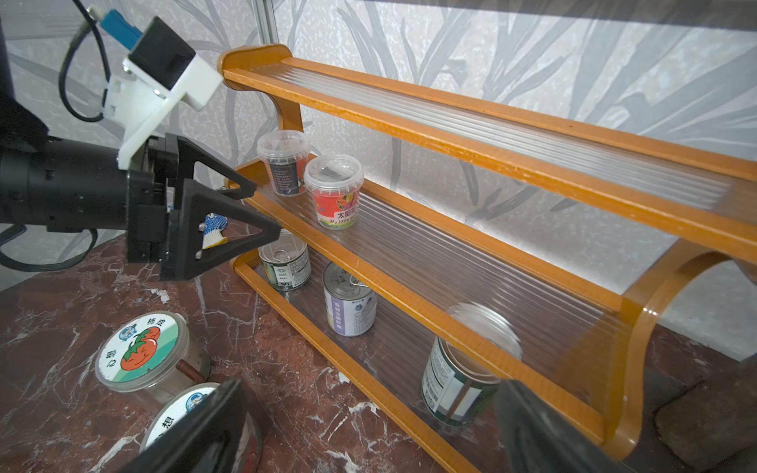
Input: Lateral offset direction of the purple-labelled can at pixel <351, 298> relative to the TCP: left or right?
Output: left
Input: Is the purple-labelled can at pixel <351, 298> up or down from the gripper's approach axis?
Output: Down.
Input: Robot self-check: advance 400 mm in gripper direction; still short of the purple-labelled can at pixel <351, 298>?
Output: No.
